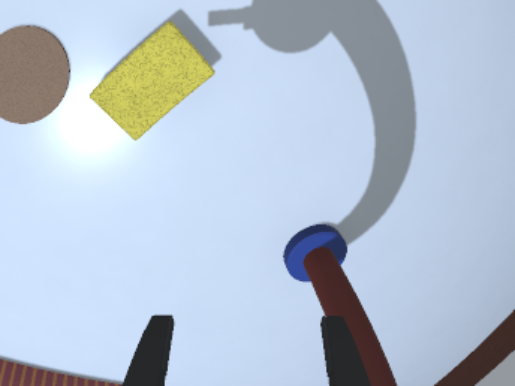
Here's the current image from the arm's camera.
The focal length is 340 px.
- left or right from the jaws to the coaster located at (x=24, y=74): left
- fingertips to the coaster along approach axis: 9 in
- forward end effector travel left to point (x=252, y=35): 11 in
- TCP to the sponge along tool axis: 9 in
- lateral gap from the jaws to the sponge: 3 in left
- claw tip to point (x=129, y=50) distance: 11 in
